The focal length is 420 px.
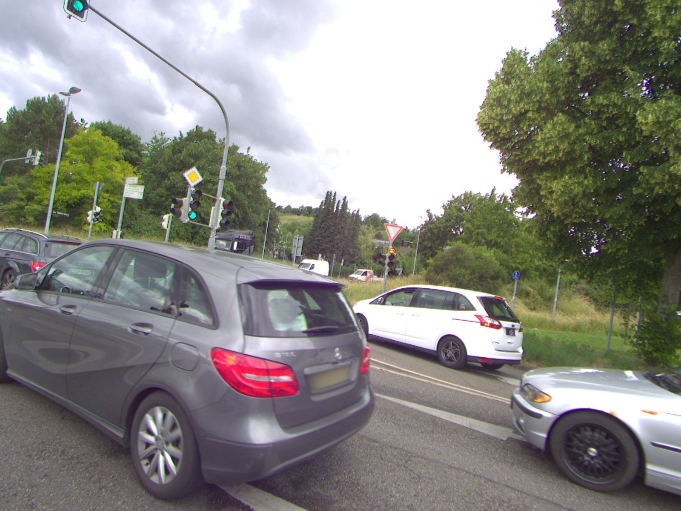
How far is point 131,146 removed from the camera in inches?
2432

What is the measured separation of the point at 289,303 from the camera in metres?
2.54

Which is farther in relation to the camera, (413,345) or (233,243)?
(233,243)

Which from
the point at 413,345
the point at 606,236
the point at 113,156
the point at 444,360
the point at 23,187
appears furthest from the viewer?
the point at 113,156

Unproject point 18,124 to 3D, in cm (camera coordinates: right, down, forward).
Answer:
(-3637, -1425, 4616)

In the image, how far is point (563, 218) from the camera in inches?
398

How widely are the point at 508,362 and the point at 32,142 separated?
55372 millimetres

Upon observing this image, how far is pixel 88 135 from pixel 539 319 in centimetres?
4873

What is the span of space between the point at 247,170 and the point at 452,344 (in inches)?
2170

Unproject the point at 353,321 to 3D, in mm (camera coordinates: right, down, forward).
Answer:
(96, 502, 3308)

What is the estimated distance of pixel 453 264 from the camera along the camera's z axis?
27257mm

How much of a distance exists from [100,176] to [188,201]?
12.0m

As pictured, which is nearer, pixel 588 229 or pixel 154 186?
pixel 588 229

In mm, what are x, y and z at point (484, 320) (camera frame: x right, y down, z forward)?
(2837, 1249, 8410)

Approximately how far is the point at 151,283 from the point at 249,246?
31041 millimetres

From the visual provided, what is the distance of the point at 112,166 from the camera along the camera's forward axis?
1947 inches

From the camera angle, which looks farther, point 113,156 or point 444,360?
point 113,156

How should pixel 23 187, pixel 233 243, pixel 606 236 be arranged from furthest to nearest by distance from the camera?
pixel 23 187, pixel 233 243, pixel 606 236

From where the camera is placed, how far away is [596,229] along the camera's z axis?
36.3 ft

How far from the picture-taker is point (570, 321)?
2537 cm

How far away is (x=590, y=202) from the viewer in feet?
32.9

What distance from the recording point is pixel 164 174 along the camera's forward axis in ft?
184

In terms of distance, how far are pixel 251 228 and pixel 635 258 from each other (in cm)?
5636
